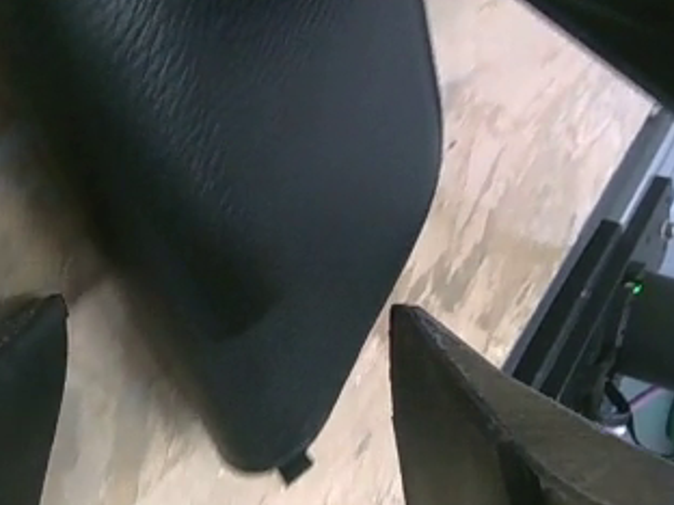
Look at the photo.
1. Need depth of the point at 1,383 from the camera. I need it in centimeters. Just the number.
11.1
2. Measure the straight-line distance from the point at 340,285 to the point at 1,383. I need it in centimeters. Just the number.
9.4
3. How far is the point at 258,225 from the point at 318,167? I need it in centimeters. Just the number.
2.3
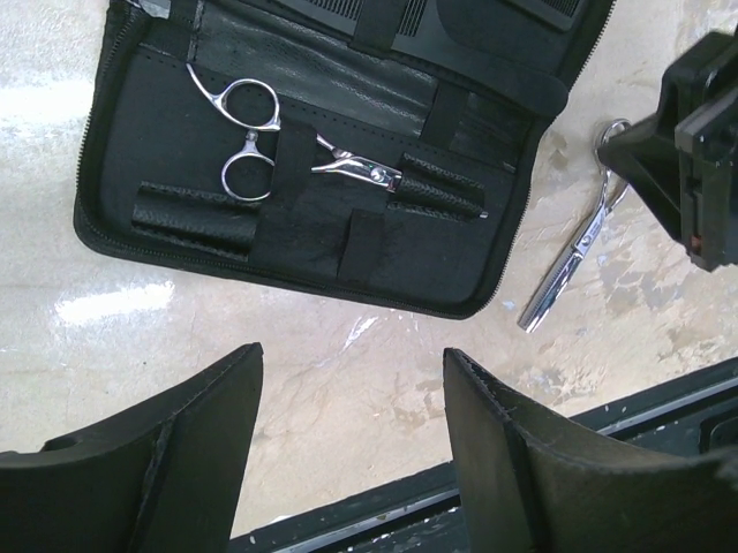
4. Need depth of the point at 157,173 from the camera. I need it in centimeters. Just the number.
20.5
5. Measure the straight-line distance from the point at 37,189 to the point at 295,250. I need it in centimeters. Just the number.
11.8
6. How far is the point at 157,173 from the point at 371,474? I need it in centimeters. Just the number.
22.6
